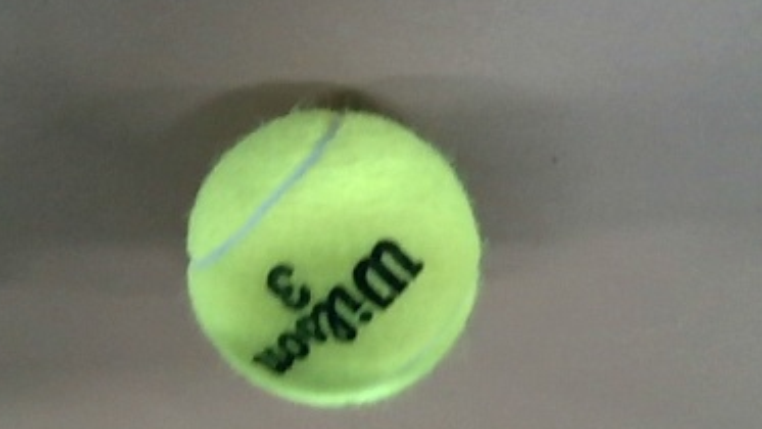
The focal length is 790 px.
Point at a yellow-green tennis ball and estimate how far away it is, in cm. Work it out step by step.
Pixel: (334, 240)
Edge pixels: (335, 111), (335, 405)
Size in the image = 405 − 111 = 294 px
Physical size ≈ 6.3 cm
Depth = focal length × physical size / size in the image = 790 × 6.3 / 294 = 16.9 cm
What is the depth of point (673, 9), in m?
0.182
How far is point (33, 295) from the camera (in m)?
0.235
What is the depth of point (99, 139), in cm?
20.4
